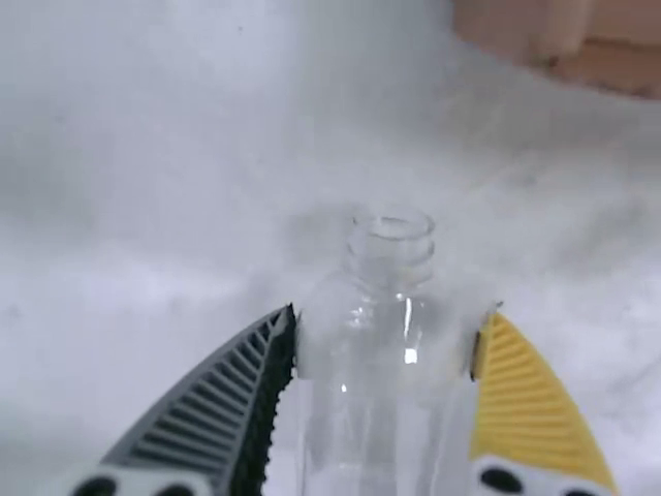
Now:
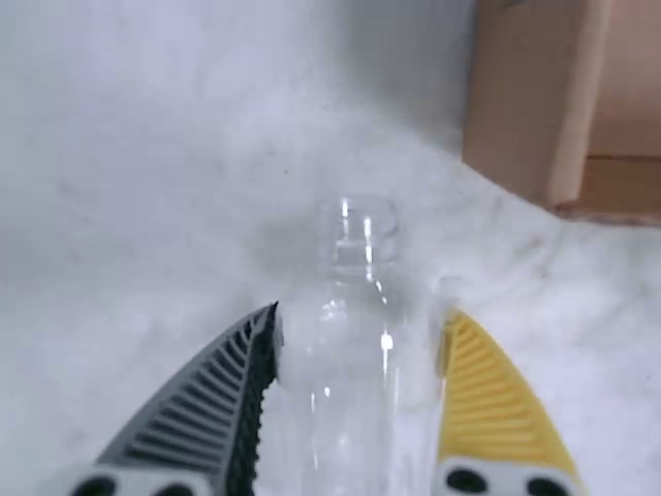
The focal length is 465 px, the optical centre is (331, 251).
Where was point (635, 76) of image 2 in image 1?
out of view
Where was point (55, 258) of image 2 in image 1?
out of view
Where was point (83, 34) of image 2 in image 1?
out of view
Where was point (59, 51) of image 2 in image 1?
out of view
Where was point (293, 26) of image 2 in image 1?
out of view
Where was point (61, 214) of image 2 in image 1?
out of view
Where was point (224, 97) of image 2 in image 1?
out of view
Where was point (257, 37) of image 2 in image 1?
out of view
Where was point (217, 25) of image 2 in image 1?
out of view
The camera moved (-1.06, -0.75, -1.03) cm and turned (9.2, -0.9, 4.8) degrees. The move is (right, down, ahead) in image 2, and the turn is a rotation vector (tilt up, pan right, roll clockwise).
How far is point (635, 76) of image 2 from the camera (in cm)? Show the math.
In image 1: out of view, so can't triangulate
Estimated depth ≈ 11.6 cm
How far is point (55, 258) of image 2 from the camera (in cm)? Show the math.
In image 1: out of view, so can't triangulate
Estimated depth ≈ 13.3 cm
